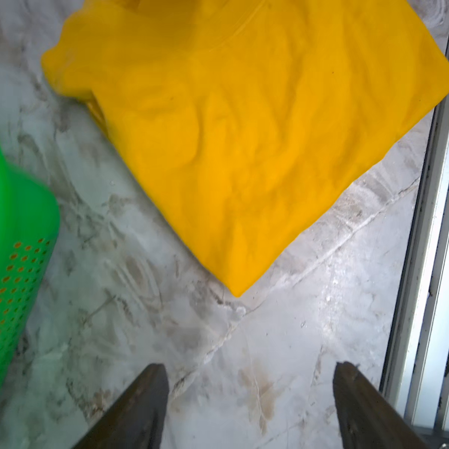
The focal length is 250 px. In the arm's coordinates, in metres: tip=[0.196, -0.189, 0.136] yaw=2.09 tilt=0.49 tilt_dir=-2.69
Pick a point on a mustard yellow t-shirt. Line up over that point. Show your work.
Mustard yellow t-shirt: pixel (248, 101)
Going straight down, the gripper lands at: (249, 295)
Error right in the picture ≈ 0.001 m
Error up in the picture ≈ 0.154 m
Picture right, in the arm's axes = (cos(yaw), sin(yaw)) = (cos(2.09), sin(2.09)) = (-0.496, 0.868)
Picture up, in the arm's axes = (-sin(yaw), cos(yaw)) = (-0.868, -0.496)
Move = error right * picture right + error up * picture up = 0.001 * (-0.496, 0.868) + 0.154 * (-0.868, -0.496) = (-0.134, -0.076) m
New position = tip + move = (0.196, -0.189) + (-0.134, -0.076) = (0.062, -0.265) m
Distance to move = sqrt((-0.134)^2 + (-0.076)^2) = 0.154 m
Lined up before the move (within 0.02 m)? 0.154 >= 0.02, so no
